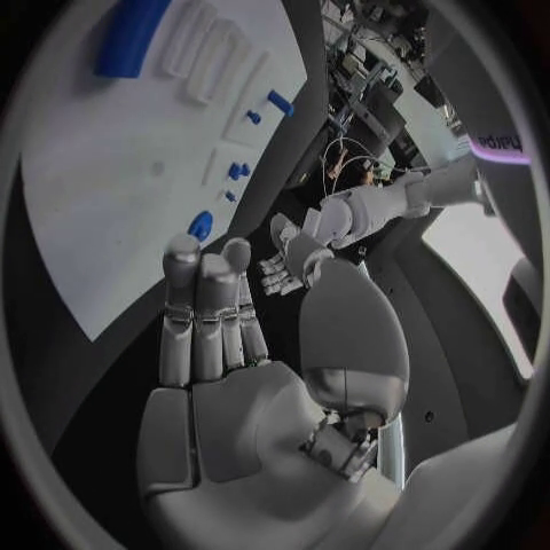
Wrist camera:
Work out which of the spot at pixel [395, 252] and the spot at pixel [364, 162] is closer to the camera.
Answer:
the spot at pixel [364, 162]
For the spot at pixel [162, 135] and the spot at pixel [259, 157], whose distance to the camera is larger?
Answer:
the spot at pixel [259, 157]
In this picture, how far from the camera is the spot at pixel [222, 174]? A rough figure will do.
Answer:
24 centimeters
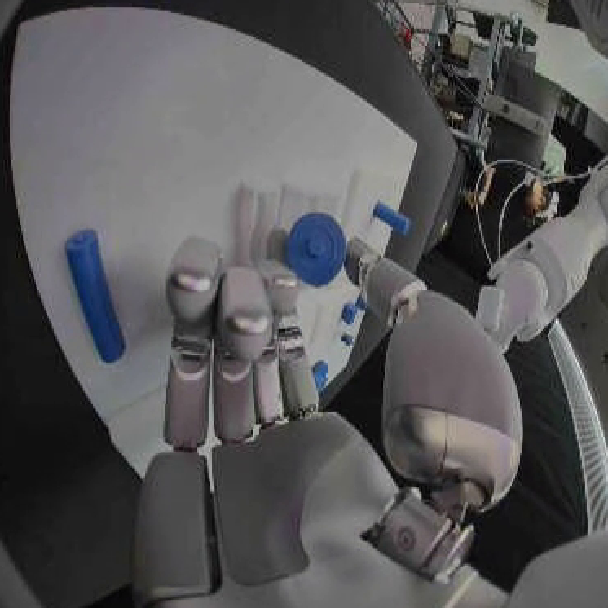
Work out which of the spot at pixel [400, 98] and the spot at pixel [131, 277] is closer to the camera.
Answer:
the spot at pixel [131, 277]
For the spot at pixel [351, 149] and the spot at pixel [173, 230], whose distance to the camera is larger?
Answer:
the spot at pixel [351, 149]
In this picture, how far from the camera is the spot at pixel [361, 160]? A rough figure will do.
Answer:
18 centimeters
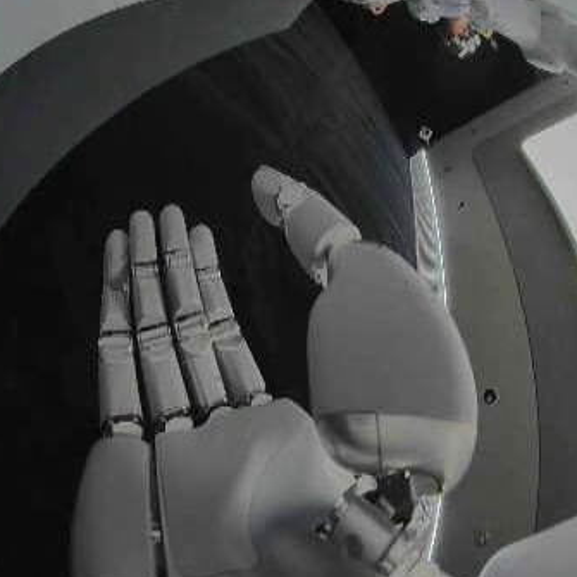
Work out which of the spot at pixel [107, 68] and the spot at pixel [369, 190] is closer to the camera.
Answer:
the spot at pixel [107, 68]
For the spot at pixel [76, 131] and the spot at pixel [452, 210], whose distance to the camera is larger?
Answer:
the spot at pixel [452, 210]
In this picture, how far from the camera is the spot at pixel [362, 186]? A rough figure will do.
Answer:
139 centimeters
